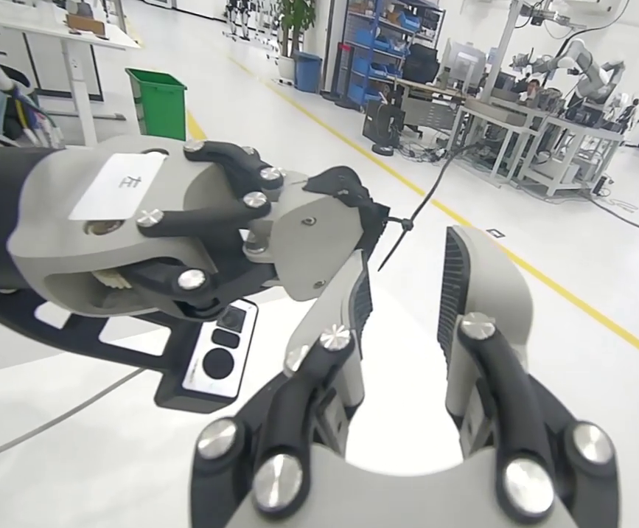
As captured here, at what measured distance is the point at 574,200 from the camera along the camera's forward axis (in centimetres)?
315.5

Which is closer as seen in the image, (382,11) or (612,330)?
(612,330)

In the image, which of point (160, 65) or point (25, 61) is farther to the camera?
point (160, 65)

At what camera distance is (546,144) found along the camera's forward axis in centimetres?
315.1

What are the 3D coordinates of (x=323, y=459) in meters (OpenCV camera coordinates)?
(0.002, 0.037, 0.066)

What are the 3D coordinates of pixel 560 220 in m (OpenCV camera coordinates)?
(2.261, -0.407, 2.612)

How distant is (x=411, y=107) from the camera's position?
371.6 cm

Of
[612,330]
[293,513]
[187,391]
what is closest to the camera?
[293,513]

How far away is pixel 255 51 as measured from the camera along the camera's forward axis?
602.6cm

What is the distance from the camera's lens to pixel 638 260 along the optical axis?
216.7 centimetres

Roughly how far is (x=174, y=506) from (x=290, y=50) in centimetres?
611.3

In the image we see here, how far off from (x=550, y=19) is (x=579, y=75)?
0.862 m

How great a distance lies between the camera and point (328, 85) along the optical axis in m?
5.101

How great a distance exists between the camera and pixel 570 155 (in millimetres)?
2834

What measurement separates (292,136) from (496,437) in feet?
11.595

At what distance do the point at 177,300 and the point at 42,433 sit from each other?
0.294 meters

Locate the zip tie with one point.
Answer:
(426, 200)

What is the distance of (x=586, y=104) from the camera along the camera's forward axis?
276.9 centimetres
